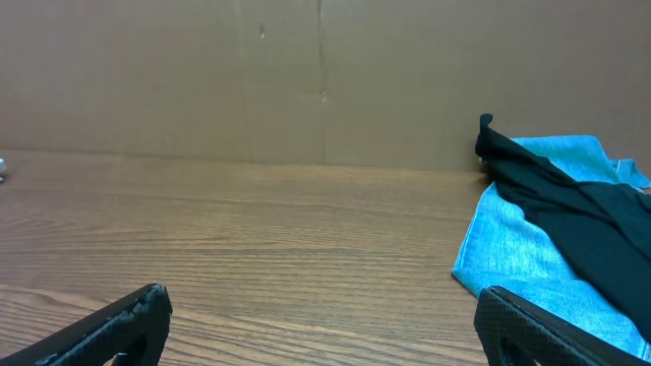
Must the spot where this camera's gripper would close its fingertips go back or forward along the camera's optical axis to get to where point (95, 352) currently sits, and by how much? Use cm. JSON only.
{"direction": "back", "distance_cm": 3.0}

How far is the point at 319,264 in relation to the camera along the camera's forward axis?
0.382 metres

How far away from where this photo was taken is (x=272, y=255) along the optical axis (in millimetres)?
399

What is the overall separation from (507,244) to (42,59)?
87.2 cm

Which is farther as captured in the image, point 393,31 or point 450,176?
point 450,176

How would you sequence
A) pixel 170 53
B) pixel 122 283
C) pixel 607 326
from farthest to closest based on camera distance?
1. pixel 170 53
2. pixel 122 283
3. pixel 607 326

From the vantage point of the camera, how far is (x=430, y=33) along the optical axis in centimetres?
50.8

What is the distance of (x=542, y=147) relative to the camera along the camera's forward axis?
513 millimetres

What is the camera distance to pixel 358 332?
0.298m

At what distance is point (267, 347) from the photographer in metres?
0.286

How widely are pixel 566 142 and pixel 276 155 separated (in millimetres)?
490

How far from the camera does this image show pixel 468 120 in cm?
55.7

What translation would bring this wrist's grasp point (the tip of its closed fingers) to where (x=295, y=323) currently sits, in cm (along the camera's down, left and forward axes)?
(9.9, 2.5, 21.4)

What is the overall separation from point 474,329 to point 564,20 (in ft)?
1.504

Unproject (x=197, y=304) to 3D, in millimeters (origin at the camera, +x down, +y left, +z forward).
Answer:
(124, 126, 332)

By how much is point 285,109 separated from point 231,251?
297mm

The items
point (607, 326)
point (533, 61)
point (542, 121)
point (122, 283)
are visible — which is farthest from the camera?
point (542, 121)

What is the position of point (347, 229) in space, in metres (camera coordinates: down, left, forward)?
(0.064, -0.034, 0.445)

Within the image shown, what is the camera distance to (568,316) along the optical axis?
284 millimetres

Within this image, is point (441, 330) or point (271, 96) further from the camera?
point (271, 96)

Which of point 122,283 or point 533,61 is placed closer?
point 122,283

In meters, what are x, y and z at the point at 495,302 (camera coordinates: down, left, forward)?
(0.032, -0.045, 0.085)

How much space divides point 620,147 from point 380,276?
0.486m

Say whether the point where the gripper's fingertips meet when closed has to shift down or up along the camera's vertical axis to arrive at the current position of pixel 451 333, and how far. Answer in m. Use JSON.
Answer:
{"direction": "down", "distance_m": 0.102}

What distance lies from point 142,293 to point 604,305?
0.377m

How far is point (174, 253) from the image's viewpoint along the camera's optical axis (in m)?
0.405

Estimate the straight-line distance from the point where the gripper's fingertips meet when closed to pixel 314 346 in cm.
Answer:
22.0
